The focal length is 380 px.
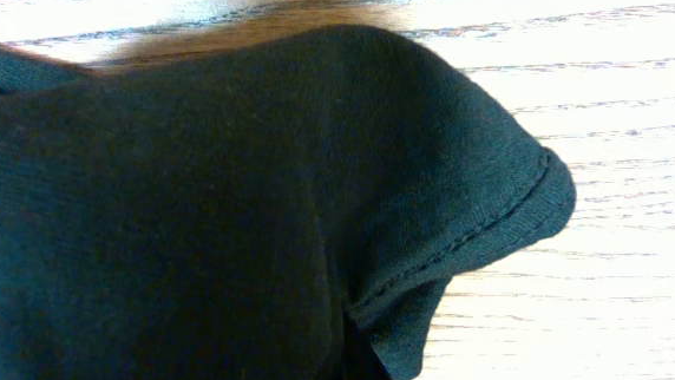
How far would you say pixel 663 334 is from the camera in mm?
144

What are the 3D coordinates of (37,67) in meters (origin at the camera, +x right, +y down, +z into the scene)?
(-0.069, -0.028, 0.084)

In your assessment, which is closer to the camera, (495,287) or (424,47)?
(424,47)

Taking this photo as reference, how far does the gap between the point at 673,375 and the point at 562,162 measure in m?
0.12

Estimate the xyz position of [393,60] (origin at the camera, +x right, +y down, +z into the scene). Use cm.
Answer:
(1.3, -3.0, 9.0)

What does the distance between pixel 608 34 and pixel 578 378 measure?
0.13 meters

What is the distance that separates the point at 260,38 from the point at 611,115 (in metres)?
0.09

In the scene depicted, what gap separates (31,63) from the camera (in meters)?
0.08

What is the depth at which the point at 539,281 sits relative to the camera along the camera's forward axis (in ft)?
0.42

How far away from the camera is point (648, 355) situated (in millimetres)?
148

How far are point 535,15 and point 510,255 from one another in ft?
0.22

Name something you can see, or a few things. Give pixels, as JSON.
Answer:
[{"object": "hemmed black fabric", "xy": [181, 222]}]

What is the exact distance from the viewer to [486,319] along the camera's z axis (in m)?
0.13

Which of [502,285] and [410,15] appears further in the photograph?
[502,285]

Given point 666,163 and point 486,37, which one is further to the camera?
point 666,163

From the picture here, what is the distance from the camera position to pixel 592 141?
108 mm

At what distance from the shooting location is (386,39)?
0.09 meters

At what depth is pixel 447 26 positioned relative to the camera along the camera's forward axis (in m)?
0.09
